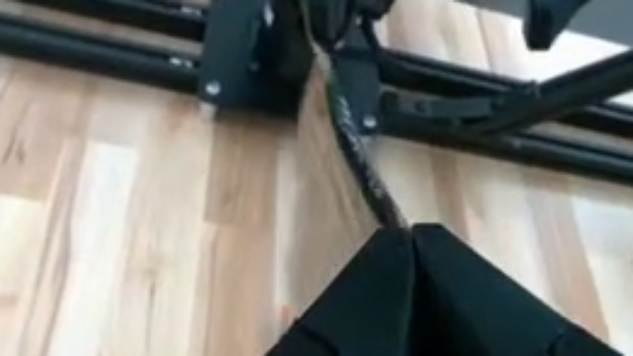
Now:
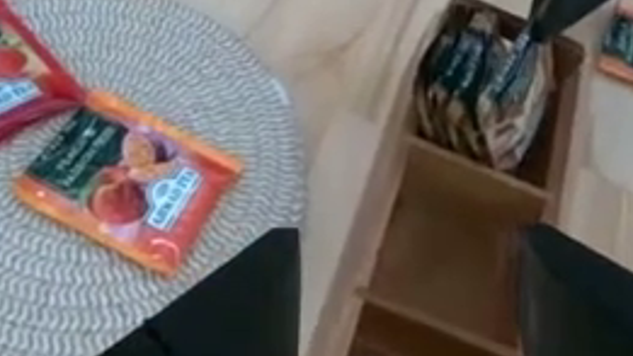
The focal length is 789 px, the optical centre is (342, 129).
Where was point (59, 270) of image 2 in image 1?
out of view
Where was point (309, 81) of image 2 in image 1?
out of view
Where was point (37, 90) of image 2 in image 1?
out of view
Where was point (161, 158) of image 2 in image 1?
out of view
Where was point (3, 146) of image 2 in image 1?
out of view
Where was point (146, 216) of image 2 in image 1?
out of view
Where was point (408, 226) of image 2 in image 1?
out of view
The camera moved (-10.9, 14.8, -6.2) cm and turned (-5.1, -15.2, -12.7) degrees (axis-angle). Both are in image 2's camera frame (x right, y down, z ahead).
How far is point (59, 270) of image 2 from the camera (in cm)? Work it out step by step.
Same point in image 1: out of view, so can't triangulate
Depth by eye ≈ 31.3 cm
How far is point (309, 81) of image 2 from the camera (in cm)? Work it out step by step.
Same point in image 1: out of view, so can't triangulate
Depth by eye ≈ 40.9 cm
